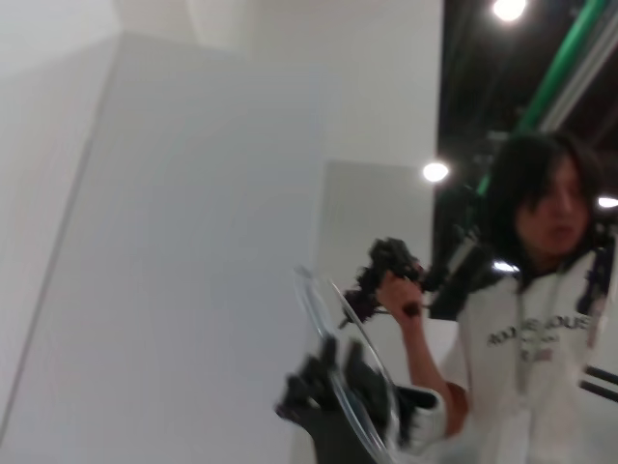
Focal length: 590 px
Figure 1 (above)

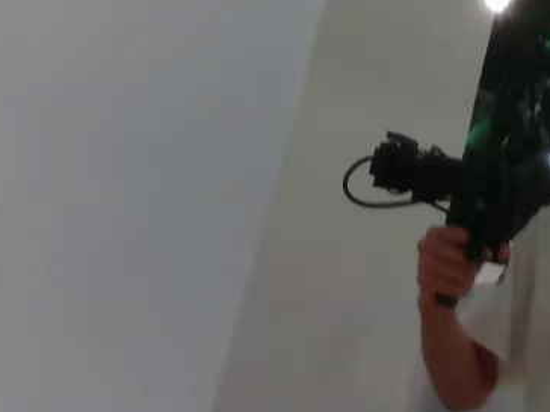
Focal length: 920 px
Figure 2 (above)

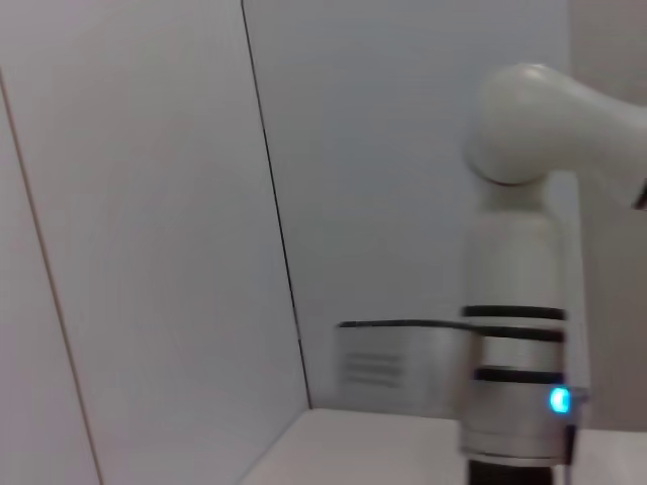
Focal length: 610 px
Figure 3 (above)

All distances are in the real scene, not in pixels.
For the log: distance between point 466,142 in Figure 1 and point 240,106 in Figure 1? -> 393.4 cm
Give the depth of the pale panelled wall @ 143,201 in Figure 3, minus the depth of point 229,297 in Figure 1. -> -28.2 cm
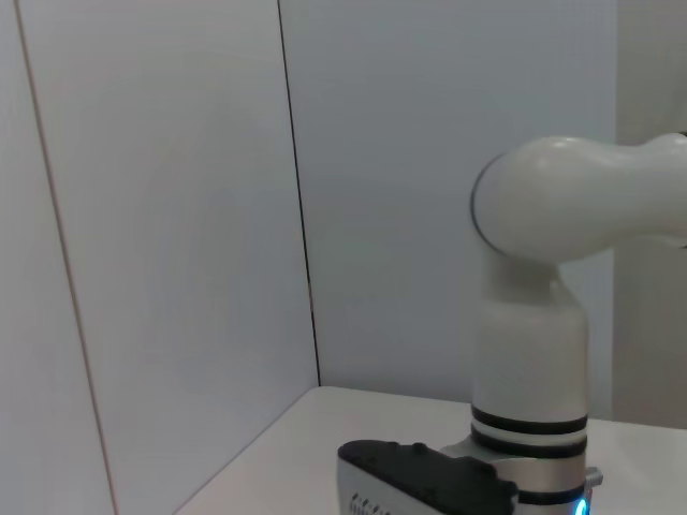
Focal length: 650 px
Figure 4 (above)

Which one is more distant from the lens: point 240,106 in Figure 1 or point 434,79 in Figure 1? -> point 434,79 in Figure 1
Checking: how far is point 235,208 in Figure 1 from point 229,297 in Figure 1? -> 14.9 cm
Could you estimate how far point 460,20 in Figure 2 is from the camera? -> 198.1 cm
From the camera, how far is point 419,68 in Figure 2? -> 195.7 cm
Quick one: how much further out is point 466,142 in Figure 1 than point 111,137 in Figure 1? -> 368.6 cm
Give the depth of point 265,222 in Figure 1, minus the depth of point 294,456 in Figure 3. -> 14.6 cm
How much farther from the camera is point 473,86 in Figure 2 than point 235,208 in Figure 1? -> 98.5 cm
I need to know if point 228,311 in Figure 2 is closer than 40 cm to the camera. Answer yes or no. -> no
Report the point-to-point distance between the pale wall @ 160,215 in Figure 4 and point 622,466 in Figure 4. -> 52.7 cm
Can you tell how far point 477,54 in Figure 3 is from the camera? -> 73.0 cm
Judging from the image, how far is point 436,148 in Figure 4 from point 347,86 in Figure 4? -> 13.6 cm
